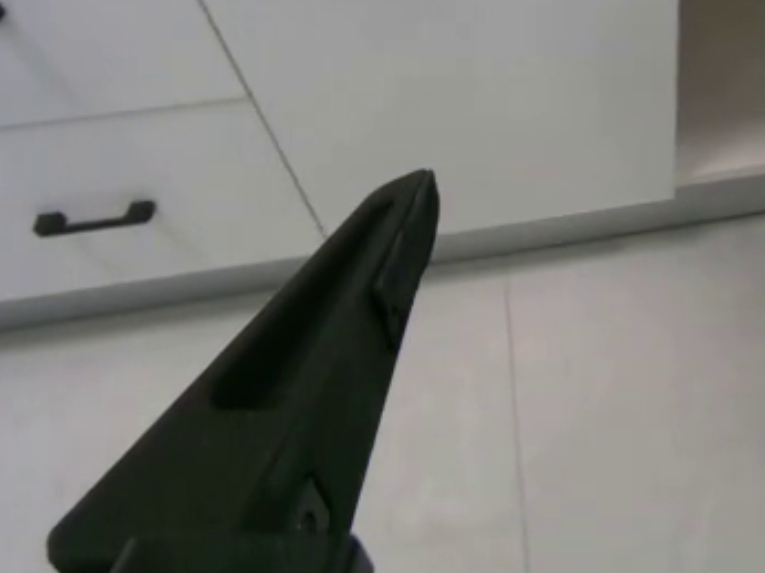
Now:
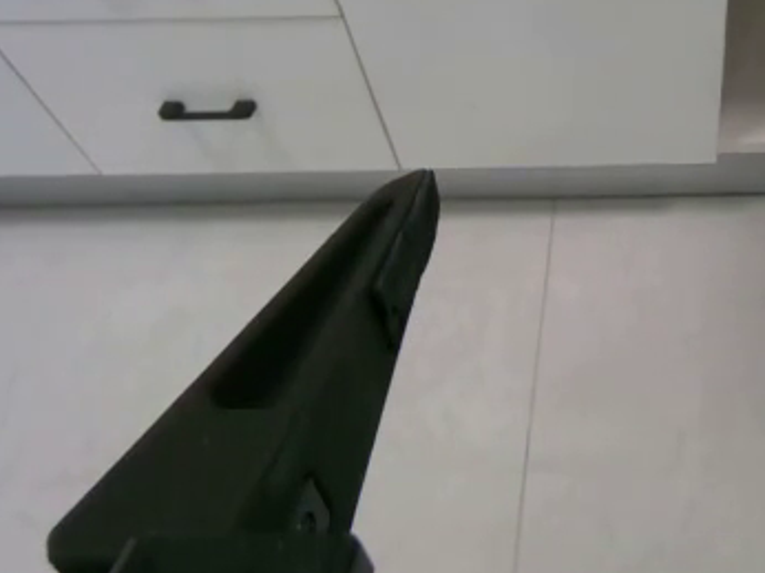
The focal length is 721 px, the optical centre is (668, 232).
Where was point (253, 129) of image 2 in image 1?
[154, 231]
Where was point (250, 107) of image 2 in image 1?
[149, 208]
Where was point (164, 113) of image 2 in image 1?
[41, 229]
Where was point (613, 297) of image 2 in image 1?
[585, 354]
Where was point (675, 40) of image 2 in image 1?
[623, 82]
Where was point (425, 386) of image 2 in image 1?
[397, 486]
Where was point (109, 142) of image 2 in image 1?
out of view
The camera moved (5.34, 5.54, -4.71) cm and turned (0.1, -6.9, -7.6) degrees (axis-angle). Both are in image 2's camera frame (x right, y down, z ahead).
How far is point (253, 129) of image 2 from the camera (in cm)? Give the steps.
Same point in image 1: (154, 231)
Lens distortion: too large to triangulate
Depth ≈ 81.6 cm
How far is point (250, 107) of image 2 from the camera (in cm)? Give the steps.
Same point in image 1: (149, 208)
Lens distortion: too large to triangulate
Depth ≈ 78.1 cm
